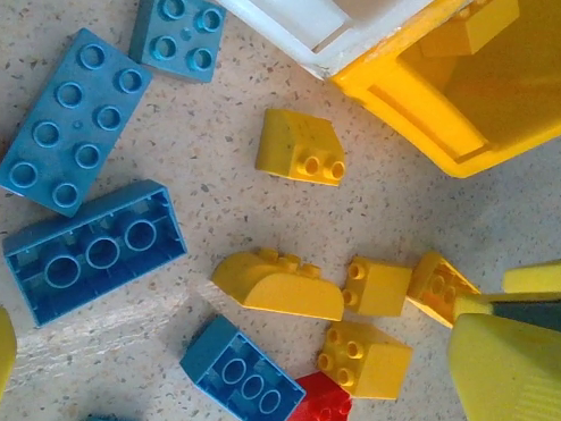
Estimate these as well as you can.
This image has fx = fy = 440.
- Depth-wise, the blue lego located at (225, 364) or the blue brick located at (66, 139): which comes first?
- The blue brick.
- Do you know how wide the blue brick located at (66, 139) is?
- 0.031 metres.
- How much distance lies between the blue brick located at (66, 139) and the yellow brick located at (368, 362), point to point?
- 0.198 metres.
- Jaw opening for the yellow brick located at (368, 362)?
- 0.048 metres.
